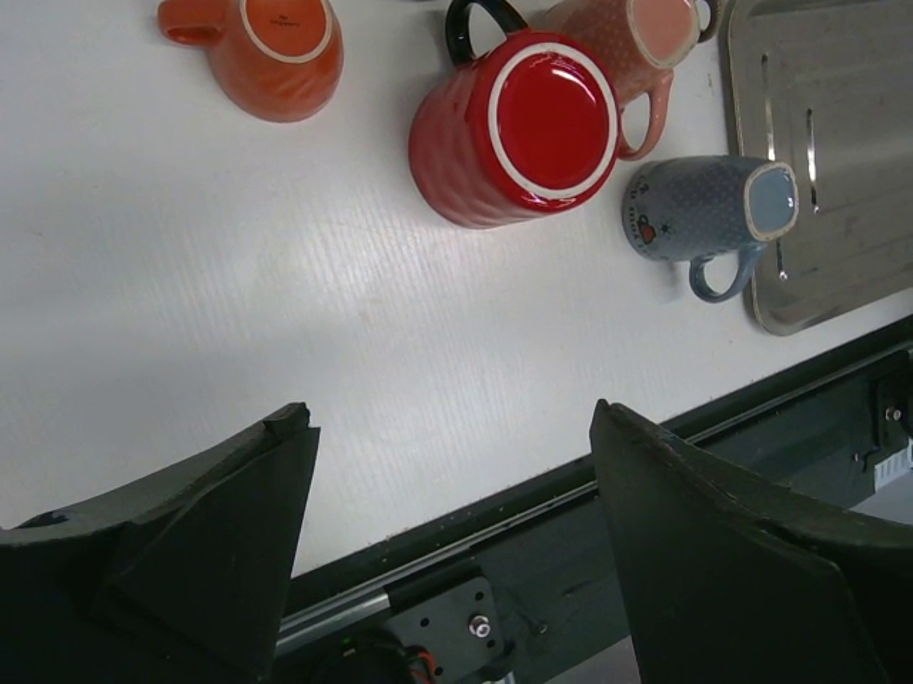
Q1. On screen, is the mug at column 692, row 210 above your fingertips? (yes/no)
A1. yes

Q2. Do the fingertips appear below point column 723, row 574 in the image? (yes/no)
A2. no

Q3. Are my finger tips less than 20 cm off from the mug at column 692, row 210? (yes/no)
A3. no

